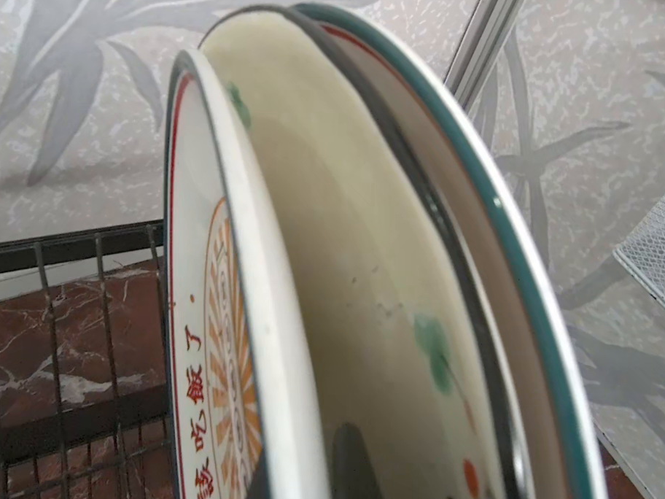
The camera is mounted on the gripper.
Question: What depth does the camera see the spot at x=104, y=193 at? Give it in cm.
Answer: Approx. 47.2 cm.

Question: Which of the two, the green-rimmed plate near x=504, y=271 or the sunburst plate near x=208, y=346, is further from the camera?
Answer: The sunburst plate.

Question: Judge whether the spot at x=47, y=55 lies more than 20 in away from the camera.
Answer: No.

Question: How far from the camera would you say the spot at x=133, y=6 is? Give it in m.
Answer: Approx. 0.353 m.

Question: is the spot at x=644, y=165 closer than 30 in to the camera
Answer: Yes.

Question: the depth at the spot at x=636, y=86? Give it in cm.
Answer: Approx. 45.0 cm.

